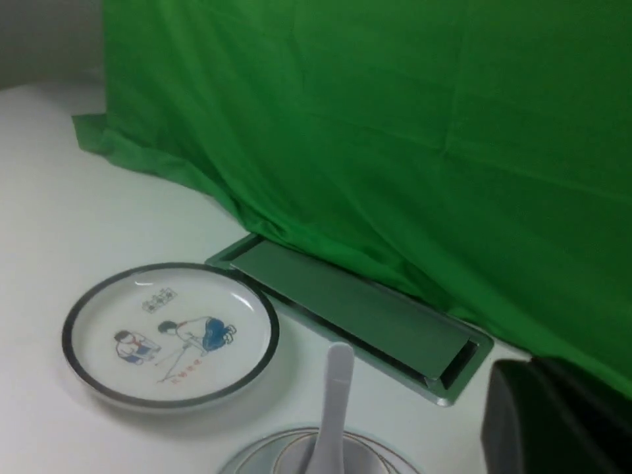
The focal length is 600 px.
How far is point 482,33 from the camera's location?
517 millimetres

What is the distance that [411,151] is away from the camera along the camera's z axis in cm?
60.0

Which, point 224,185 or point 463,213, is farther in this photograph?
point 224,185

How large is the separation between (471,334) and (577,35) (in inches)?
11.72

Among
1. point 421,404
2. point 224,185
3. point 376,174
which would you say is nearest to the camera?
point 421,404

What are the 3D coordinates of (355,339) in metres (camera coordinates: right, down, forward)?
(0.039, 0.102, 0.590)

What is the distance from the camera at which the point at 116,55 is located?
0.802 metres

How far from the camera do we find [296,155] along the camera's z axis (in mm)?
686

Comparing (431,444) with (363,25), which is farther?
(363,25)

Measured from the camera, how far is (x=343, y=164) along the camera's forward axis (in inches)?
25.67

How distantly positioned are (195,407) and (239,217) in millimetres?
311

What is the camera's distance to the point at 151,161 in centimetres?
80.2

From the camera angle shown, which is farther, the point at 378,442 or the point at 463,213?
the point at 463,213

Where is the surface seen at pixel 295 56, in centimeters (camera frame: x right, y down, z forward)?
(-2.1, -19.1, 63.7)

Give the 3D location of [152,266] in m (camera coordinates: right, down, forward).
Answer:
(-0.167, 0.031, 0.609)

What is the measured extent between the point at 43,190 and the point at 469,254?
0.521 m

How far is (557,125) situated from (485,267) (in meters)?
0.160

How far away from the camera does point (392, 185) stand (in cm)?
63.0

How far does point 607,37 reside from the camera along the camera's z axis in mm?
463

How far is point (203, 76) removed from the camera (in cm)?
72.6

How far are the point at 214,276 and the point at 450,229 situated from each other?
24.6cm

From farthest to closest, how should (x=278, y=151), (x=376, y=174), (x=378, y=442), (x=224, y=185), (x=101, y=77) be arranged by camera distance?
1. (x=101, y=77)
2. (x=224, y=185)
3. (x=278, y=151)
4. (x=376, y=174)
5. (x=378, y=442)

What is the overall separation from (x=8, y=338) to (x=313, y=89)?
38.3 centimetres
